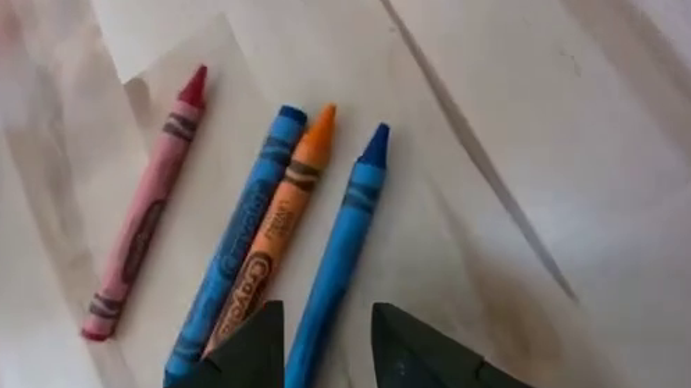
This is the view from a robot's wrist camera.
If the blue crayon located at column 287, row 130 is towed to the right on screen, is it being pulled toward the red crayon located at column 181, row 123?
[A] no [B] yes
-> A
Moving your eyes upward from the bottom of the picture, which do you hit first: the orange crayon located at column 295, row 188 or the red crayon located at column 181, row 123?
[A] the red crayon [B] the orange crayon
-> B
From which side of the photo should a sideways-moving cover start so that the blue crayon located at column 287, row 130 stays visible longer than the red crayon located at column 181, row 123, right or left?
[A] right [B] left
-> B
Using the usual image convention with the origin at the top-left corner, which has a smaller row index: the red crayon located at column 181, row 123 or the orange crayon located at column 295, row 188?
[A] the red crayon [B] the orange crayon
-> A
